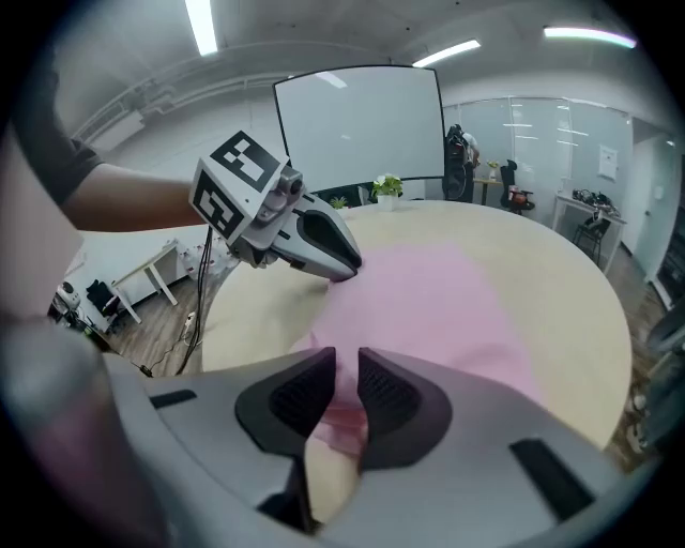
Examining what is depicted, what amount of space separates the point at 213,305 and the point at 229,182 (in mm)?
277

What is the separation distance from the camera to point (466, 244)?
0.991 feet

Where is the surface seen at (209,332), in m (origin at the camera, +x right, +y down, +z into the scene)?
(-0.225, 0.100, 0.204)

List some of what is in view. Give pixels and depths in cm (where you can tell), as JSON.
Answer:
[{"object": "plant", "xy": [384, 188], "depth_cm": 57.0}, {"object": "whiteboard", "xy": [359, 124], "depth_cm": 87.9}, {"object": "pink cloth", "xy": [428, 300]}]

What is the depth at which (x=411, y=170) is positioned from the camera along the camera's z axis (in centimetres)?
105.9

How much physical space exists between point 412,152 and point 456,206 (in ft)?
2.317

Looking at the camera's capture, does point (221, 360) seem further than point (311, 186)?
No

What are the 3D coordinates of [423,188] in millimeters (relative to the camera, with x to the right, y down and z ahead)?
(2056, -2237, 3928)

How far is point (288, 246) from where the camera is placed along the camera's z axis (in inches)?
6.11

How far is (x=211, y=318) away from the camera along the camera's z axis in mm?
231

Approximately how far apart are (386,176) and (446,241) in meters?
0.398

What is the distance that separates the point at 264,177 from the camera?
0.418 ft

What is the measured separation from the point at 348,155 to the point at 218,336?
1229mm

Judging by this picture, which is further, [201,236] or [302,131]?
[201,236]

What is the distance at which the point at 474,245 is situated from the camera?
0.293 meters

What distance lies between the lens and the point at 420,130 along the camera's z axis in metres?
0.888

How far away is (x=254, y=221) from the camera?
5.57 inches

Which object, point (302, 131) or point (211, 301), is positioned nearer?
point (302, 131)
